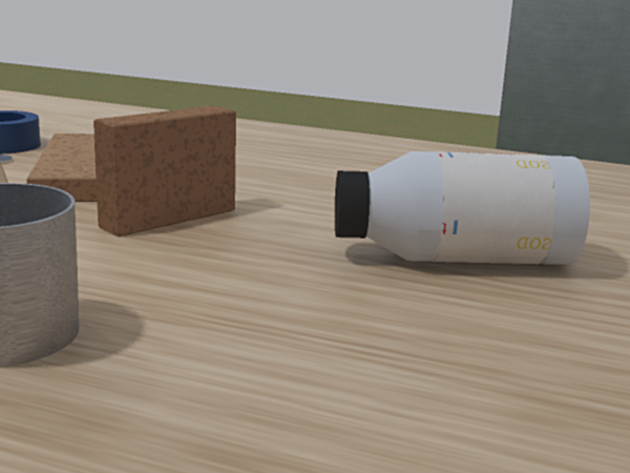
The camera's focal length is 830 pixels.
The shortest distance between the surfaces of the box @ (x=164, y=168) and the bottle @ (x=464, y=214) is 6.9 cm.
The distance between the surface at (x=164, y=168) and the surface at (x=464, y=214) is 14.5 cm.
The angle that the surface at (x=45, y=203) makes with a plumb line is 0 deg.
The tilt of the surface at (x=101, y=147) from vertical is 0 deg.
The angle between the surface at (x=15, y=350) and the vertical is 1 deg.
